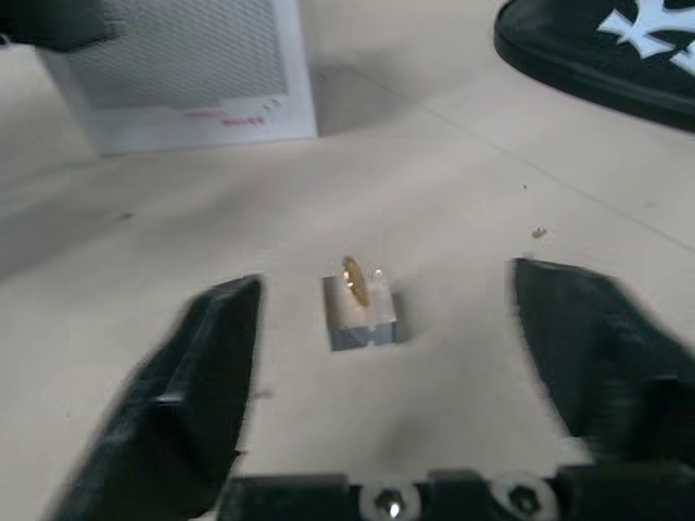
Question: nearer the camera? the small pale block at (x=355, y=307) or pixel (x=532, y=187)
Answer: the small pale block at (x=355, y=307)

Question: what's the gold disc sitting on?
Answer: The gold disc is standing on edge on top of a small grey block.

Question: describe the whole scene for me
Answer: Two black gripper fingers are open over a pale, smooth surface, with a small grey block between them that has a gold disc upright on it. Behind it there's a white-framed panel with a grey mesh-like face and some reddish marks at the upper left, and part of a black object with a white design at the upper right. A few small dark specks are scattered on the surface.

